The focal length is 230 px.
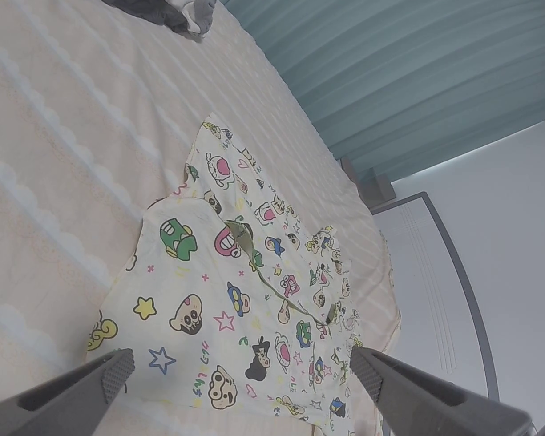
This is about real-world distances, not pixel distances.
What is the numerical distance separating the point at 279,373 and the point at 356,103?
64.48 inches

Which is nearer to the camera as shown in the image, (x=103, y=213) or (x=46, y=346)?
(x=46, y=346)

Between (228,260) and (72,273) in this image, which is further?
(228,260)

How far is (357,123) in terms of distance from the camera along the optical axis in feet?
5.09

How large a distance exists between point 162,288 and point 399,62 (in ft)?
5.71

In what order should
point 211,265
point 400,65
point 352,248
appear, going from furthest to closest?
point 400,65 > point 352,248 > point 211,265

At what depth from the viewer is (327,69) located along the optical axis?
135.3 cm

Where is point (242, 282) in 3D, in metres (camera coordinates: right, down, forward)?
(-0.040, 0.087, 0.301)

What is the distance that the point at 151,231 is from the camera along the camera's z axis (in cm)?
21.5

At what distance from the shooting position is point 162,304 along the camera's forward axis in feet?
0.64

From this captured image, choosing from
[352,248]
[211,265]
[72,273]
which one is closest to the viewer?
[72,273]

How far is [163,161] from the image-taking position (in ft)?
0.88

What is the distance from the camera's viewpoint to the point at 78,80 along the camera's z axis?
19.7 centimetres

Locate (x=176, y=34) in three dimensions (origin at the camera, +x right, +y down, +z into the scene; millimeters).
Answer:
(-211, -449, 442)

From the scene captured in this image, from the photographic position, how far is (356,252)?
835mm

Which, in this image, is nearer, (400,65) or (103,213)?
(103,213)

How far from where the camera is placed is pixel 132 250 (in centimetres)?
19.5

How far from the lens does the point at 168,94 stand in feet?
1.08

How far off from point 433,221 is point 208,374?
4.851 feet

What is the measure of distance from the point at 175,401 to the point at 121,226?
17.7cm

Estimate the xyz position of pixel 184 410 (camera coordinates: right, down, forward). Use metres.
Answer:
(-0.080, 0.186, 0.167)

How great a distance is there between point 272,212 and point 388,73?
4.804 ft

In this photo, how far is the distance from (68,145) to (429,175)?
6.469 ft
